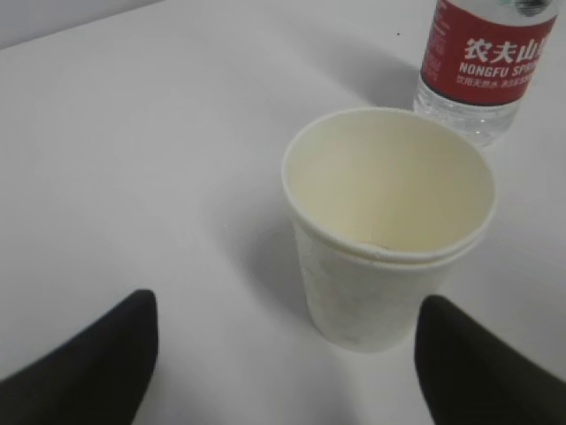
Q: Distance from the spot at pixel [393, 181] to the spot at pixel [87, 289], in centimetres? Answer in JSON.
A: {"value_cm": 15}
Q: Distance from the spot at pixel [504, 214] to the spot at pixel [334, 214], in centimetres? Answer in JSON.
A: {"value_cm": 11}
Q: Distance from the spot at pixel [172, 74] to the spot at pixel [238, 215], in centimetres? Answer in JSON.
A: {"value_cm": 17}
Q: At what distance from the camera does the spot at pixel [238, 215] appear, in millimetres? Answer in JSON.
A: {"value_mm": 244}
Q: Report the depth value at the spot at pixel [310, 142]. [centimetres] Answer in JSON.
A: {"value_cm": 16}
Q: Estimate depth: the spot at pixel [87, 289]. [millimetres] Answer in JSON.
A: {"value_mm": 213}
